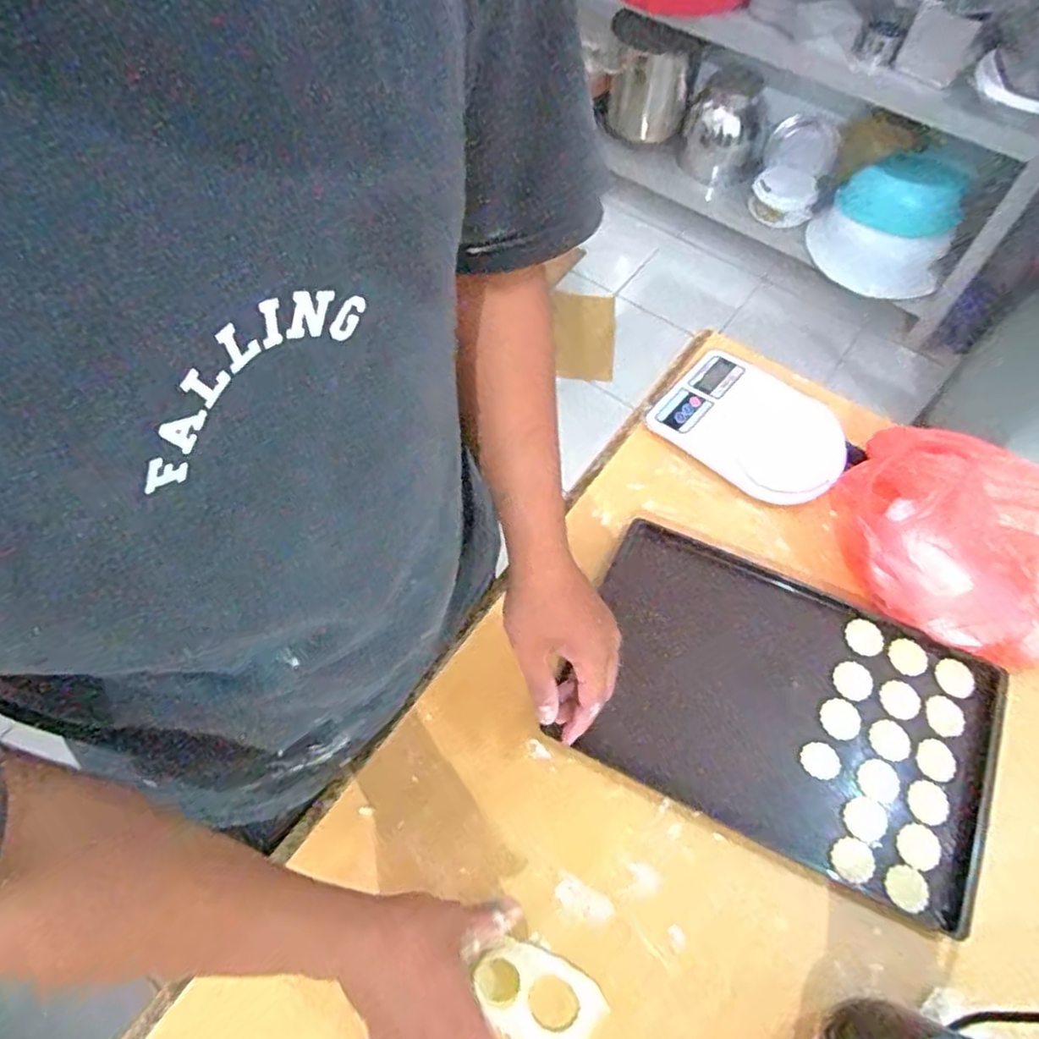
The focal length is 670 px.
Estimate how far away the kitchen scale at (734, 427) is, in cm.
74.6
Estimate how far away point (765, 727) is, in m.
0.61
